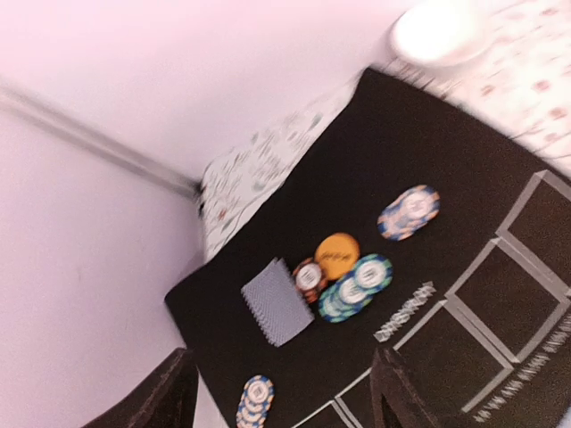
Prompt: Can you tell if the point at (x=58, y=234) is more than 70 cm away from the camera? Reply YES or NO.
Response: NO

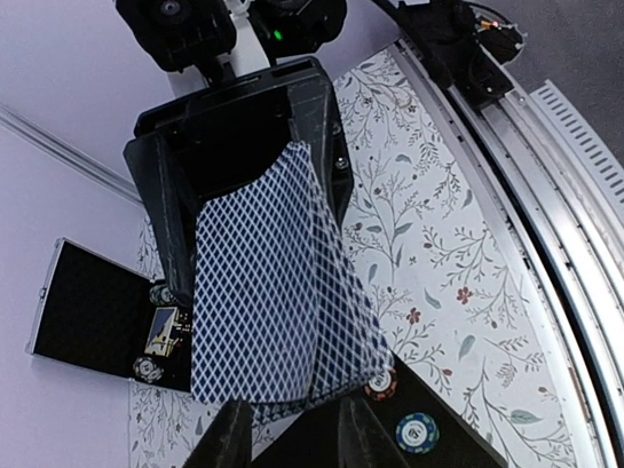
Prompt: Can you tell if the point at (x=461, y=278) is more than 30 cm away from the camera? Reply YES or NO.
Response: YES

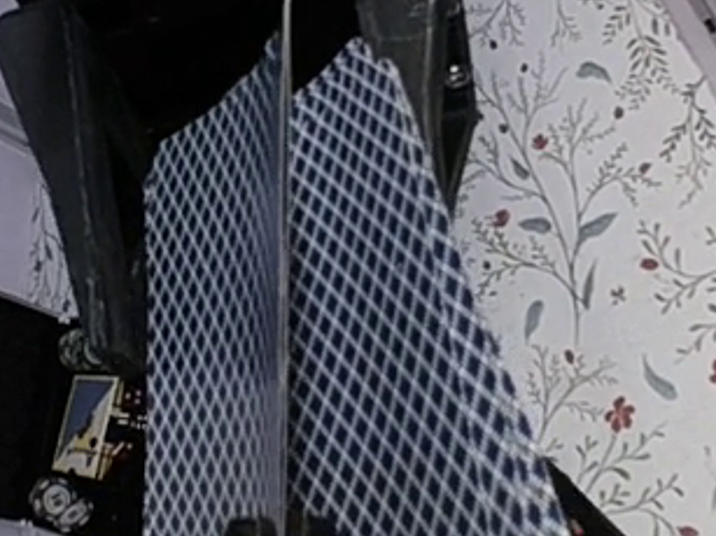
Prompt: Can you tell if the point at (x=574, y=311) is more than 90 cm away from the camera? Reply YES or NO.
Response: NO

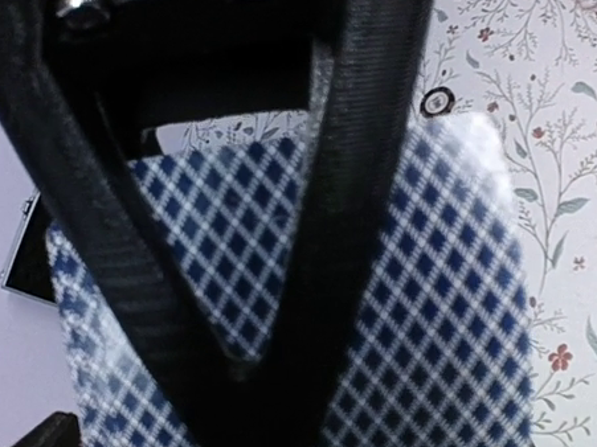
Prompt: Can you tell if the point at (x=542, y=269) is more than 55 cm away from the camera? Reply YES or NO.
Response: NO

